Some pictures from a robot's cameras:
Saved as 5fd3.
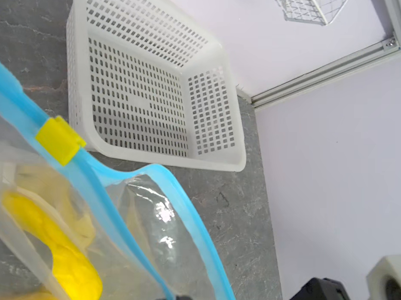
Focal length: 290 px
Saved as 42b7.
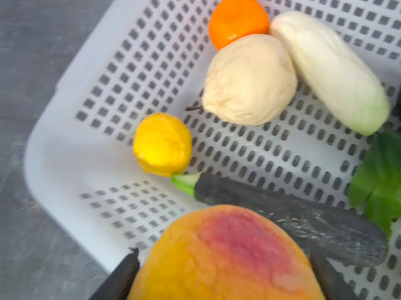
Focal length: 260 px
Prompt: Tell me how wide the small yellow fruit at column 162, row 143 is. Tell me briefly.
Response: The small yellow fruit at column 162, row 143: about 4.9cm.

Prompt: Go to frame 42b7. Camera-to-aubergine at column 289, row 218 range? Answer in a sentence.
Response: The camera is 19.5cm from the aubergine at column 289, row 218.

